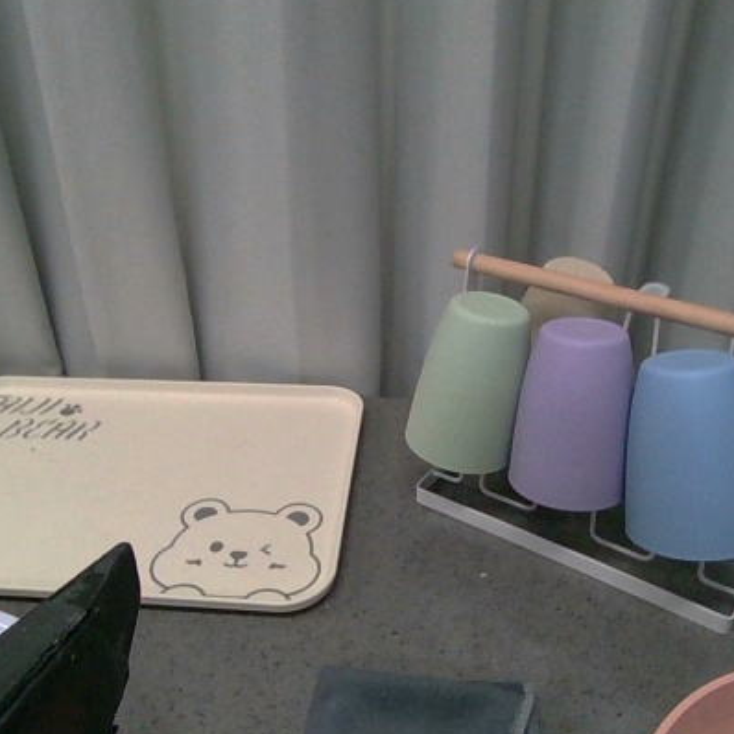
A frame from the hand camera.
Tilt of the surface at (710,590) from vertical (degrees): 81 degrees
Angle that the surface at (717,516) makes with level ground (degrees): 73 degrees
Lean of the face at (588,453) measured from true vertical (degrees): 11 degrees
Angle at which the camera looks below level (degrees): 27 degrees
